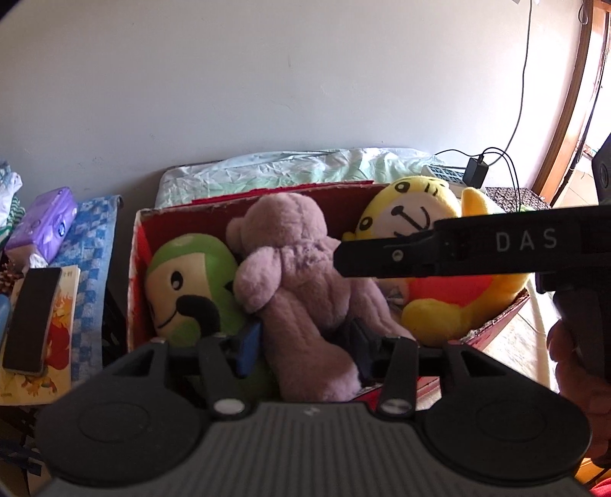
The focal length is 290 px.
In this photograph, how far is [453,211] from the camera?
232 mm

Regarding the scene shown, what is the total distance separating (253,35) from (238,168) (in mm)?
290

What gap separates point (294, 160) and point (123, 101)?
1.340 feet

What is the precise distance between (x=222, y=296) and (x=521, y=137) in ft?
4.448

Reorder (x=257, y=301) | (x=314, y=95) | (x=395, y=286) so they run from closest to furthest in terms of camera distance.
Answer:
1. (x=257, y=301)
2. (x=395, y=286)
3. (x=314, y=95)

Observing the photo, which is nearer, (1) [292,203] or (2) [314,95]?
(1) [292,203]

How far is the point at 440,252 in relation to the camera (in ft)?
0.267

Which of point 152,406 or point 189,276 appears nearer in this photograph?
point 152,406

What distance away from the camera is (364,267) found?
0.123 meters

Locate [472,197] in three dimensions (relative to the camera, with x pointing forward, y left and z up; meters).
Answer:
(0.220, -0.139, 0.050)

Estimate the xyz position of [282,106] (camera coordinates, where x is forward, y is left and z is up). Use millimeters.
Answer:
(574, 72, 332)

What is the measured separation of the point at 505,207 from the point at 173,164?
44.71 inches

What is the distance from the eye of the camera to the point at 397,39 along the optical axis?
0.537 m

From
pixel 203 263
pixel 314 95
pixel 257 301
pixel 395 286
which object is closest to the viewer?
pixel 257 301

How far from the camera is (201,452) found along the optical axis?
43 mm

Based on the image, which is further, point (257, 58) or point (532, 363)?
point (257, 58)

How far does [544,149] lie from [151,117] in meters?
1.671

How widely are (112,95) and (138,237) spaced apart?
0.461m

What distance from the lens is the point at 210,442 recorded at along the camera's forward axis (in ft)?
0.151

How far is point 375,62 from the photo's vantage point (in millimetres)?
568

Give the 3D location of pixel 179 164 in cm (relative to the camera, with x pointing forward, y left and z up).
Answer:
(56.4, 30.3, 20.0)

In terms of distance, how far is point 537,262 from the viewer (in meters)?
0.064

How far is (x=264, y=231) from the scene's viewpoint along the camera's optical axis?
0.589 ft
